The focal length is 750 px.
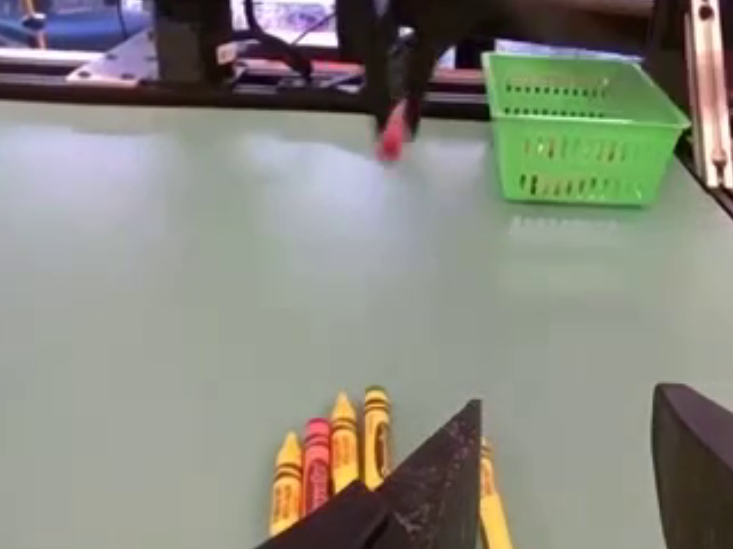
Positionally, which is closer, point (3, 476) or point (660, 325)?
point (3, 476)

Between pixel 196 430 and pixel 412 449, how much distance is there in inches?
2.94

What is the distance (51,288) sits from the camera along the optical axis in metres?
0.350

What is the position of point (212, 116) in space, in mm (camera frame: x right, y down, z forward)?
(-107, -113, 558)

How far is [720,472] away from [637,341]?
251mm

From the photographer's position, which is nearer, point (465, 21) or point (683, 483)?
point (683, 483)

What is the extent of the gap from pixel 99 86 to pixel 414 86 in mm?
344

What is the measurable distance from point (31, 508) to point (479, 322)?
179 millimetres

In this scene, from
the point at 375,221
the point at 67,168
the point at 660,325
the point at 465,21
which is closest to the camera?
the point at 465,21

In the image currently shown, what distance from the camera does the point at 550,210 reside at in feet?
1.404

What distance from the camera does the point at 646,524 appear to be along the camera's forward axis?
0.725ft

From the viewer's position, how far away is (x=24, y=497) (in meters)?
0.241

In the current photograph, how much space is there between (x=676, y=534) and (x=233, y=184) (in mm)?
390

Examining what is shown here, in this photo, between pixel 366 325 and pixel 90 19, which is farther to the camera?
pixel 90 19

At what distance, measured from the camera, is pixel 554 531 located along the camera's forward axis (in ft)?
0.722

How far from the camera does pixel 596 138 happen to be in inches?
15.99

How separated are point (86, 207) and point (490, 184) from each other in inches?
8.95

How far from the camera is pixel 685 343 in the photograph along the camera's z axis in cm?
30.8

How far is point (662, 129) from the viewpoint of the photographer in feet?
1.303

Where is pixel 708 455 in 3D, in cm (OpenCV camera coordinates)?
(3.7, 2.0, 7.5)

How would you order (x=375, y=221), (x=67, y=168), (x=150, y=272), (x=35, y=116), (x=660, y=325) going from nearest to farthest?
(x=660, y=325)
(x=150, y=272)
(x=375, y=221)
(x=67, y=168)
(x=35, y=116)

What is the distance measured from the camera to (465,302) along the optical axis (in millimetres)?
339

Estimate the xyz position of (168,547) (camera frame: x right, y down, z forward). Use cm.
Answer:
(-5.5, 7.8, 22.2)
